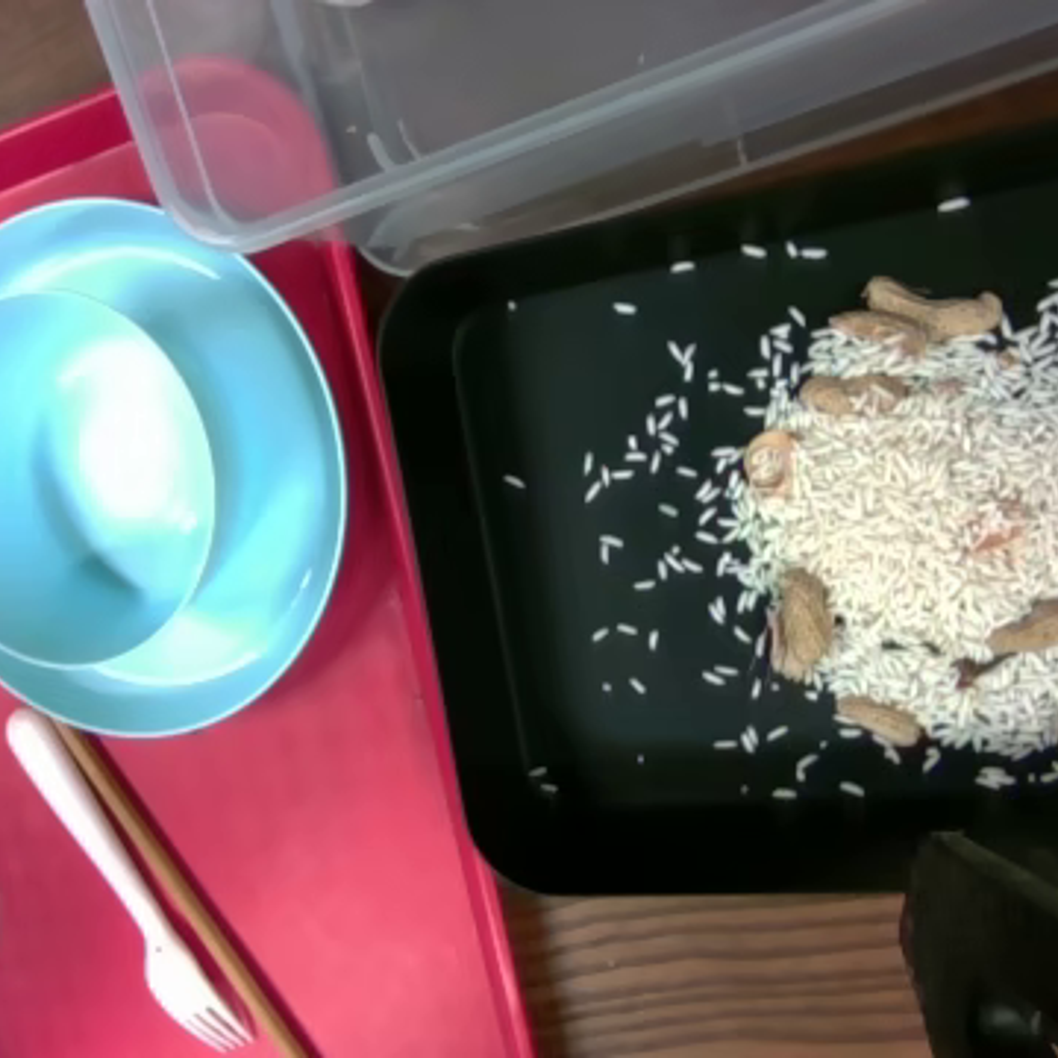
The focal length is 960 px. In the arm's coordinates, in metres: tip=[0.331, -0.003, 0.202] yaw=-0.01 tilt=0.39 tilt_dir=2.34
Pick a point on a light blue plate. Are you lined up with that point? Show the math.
Light blue plate: at (98, 248)
Where the gripper would land: (640, 544)
Error right in the image: about -0.183 m
Error up in the image: about 0.093 m
Image right, in the arm's axes = (cos(yaw), sin(yaw)) = (cos(-0.01), sin(-0.01)) = (1.000, -0.010)
Image up, in the arm's axes = (-sin(yaw), cos(yaw)) = (0.010, 1.000)
Move = error right * image right + error up * image up = -0.183 * (1.000, -0.010) + 0.093 * (0.010, 1.000) = (-0.182, 0.095) m
Target = tip + move = (0.331, -0.003) + (-0.182, 0.095) = (0.149, 0.092) m
Distance to move = sqrt((-0.182)^2 + 0.095^2) = 0.205 m
Lined up (within 0.02 m)? 0.205 >= 0.02, so no
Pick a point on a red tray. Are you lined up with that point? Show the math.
Red tray: at (301, 797)
Where the gripper would land: (640, 544)
Error right in the image: about -0.118 m
Error up in the image: about -0.101 m
Image right, in the arm's axes = (cos(yaw), sin(yaw)) = (cos(-0.01), sin(-0.01)) = (1.000, -0.010)
Image up, in the arm's axes = (-sin(yaw), cos(yaw)) = (0.010, 1.000)
Move = error right * image right + error up * image up = -0.118 * (1.000, -0.010) + (-0.101) * (0.010, 1.000) = (-0.119, -0.100) m
Target = tip + move = (0.331, -0.003) + (-0.119, -0.100) = (0.212, -0.103) m
Distance to move = sqrt((-0.119)^2 + (-0.100)^2) = 0.155 m
Lined up (within 0.02 m)? 0.155 >= 0.02, so no
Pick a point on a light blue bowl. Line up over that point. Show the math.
Light blue bowl: at (54, 436)
Where the gripper would land: (640, 544)
Error right in the image: about -0.212 m
Error up in the image: about 0.028 m
Image right, in the arm's axes = (cos(yaw), sin(yaw)) = (cos(-0.01), sin(-0.01)) = (1.000, -0.010)
Image up, in the arm's axes = (-sin(yaw), cos(yaw)) = (0.010, 1.000)
Move = error right * image right + error up * image up = -0.212 * (1.000, -0.010) + 0.028 * (0.010, 1.000) = (-0.212, 0.030) m
Target = tip + move = (0.331, -0.003) + (-0.212, 0.030) = (0.119, 0.027) m
Distance to move = sqrt((-0.212)^2 + 0.030^2) = 0.214 m
Lined up already (within 0.02 m)? 0.214 >= 0.02, so no
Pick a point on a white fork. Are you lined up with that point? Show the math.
White fork: at (177, 983)
Where the gripper would land: (640, 544)
Error right in the image: about -0.169 m
Error up in the image: about -0.182 m
Image right, in the arm's axes = (cos(yaw), sin(yaw)) = (cos(-0.01), sin(-0.01)) = (1.000, -0.010)
Image up, in the arm's axes = (-sin(yaw), cos(yaw)) = (0.010, 1.000)
Move = error right * image right + error up * image up = -0.169 * (1.000, -0.010) + (-0.182) * (0.010, 1.000) = (-0.171, -0.180) m
Target = tip + move = (0.331, -0.003) + (-0.171, -0.180) = (0.160, -0.183) m
Distance to move = sqrt((-0.171)^2 + (-0.180)^2) = 0.248 m
Lined up (within 0.02 m)? 0.248 >= 0.02, so no
